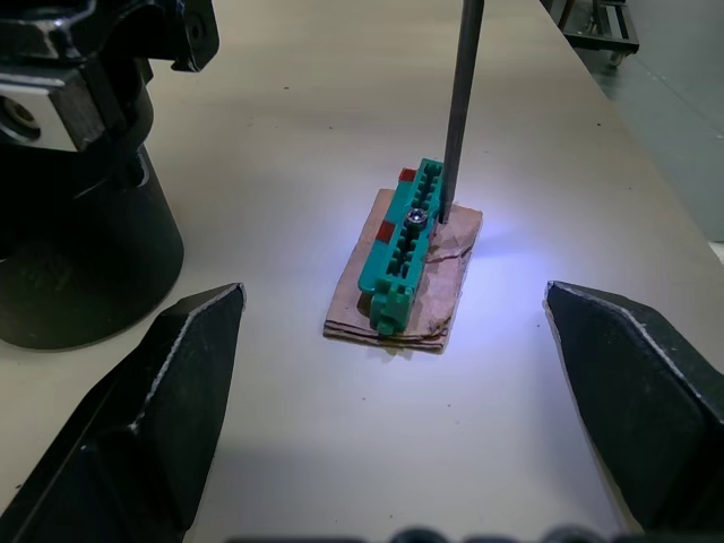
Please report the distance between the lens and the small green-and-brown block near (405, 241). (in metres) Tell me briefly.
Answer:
The depth is 0.100 m.
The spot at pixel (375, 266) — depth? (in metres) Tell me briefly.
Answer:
Close to 0.096 m.
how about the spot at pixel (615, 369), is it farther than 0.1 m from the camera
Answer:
No
